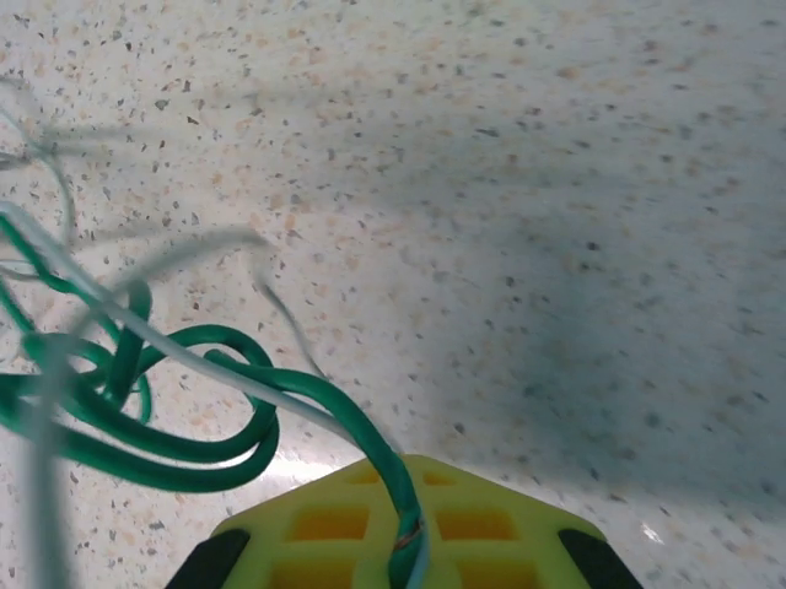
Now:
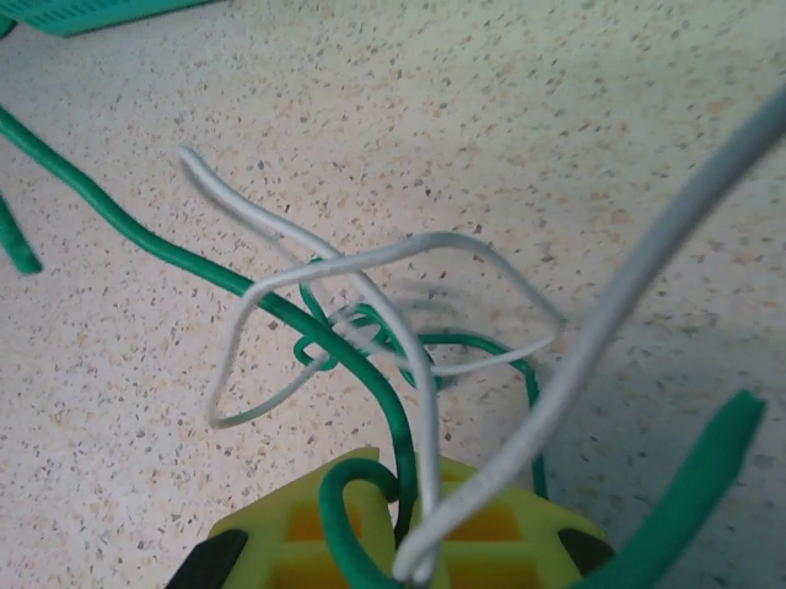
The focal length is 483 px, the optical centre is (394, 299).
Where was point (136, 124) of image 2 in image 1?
out of view
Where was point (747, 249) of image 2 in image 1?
[426, 78]
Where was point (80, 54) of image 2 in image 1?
out of view
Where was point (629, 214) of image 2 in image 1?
[324, 51]
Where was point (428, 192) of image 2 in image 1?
[128, 46]
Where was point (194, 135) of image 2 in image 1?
out of view
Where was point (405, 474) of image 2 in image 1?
on the gripper
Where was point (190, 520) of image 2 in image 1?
out of view
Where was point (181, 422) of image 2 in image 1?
out of view
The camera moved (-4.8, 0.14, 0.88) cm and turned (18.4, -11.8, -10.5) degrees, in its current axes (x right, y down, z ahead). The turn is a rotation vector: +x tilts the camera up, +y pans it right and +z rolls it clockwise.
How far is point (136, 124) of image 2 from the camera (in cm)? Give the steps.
Same point in image 1: out of view, so can't triangulate
Depth ≈ 25.7 cm
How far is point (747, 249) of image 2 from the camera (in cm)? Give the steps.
Same point in image 1: (426, 78)
Lens distortion: small
With the camera's turn undone = (426, 78) rotated by (-18.4, 11.8, 10.5) degrees = (547, 259)
Shift in x = 547 − 747 = -200 px
Pixels from centre = 547 − 394 = 153 px
Depth = (focal length × move right − pixels from centre × move ahead) ÷ shift = (483 × (-4.8) − 153 × 0.88) ÷ (-200) = (-2318.4 − 134.64) ÷ (-200) = -2453.04 ÷ (-200) = 12.3 cm
